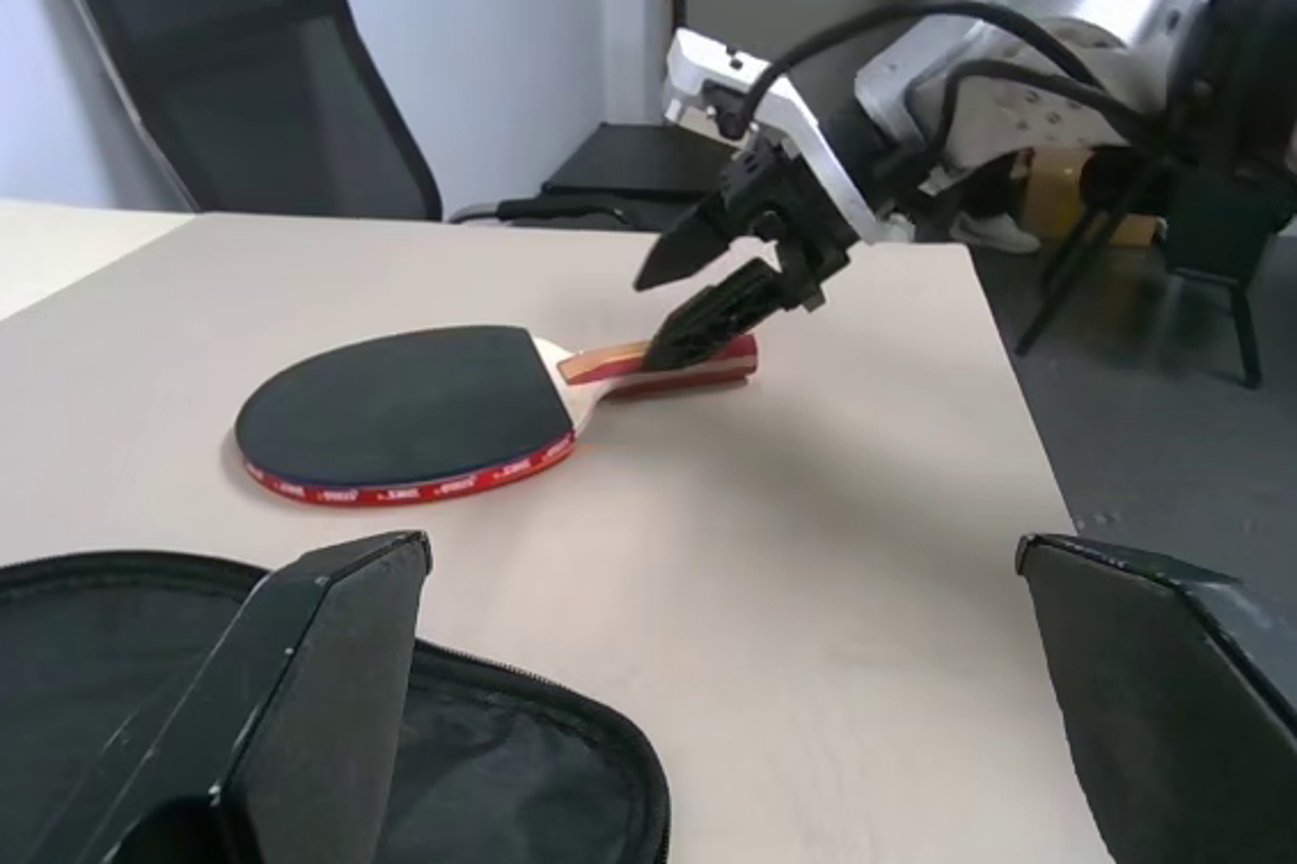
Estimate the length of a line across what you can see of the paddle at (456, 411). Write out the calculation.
Actual size ≈ 24.7 cm
Edge pixels: (238, 442), (755, 369)
Size in pixels = √((755 - 238)² + (442 - 369)²) = 522 px
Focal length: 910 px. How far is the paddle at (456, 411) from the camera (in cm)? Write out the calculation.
Depth = focal length · actual size / size in pixels = 910 · 24.7 / 522 = 43.1 cm
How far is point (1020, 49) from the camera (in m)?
0.303
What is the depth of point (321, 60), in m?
1.033
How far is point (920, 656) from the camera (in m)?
0.302
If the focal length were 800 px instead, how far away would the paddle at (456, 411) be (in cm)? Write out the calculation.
Depth = focal length · actual size / size in pixels = 800 · 24.7 / 522 = 37.9 cm
